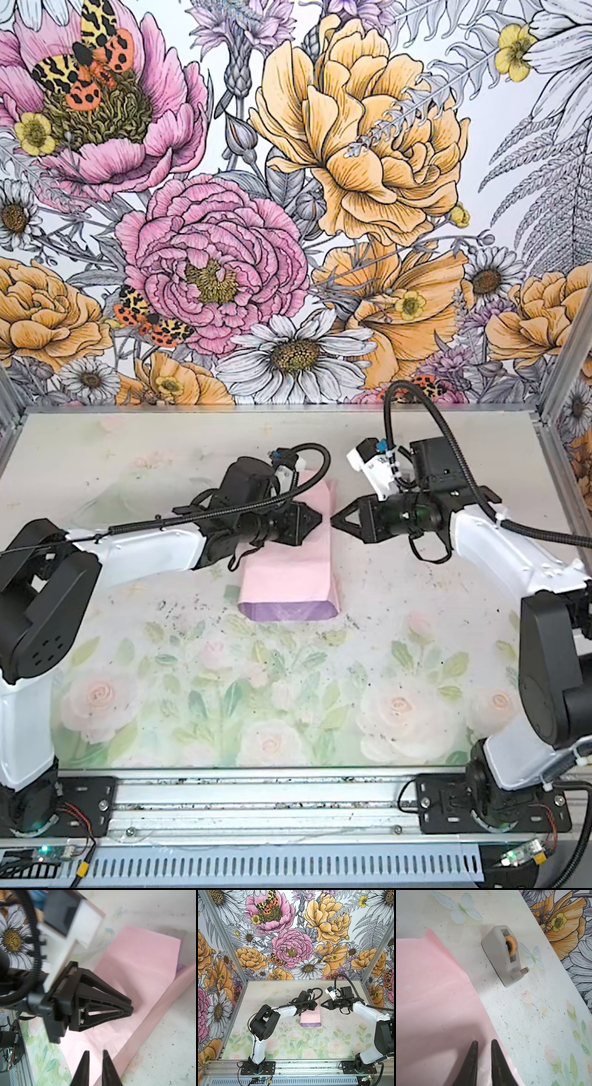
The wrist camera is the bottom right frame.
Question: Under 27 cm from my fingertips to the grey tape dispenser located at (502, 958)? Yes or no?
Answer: Yes.

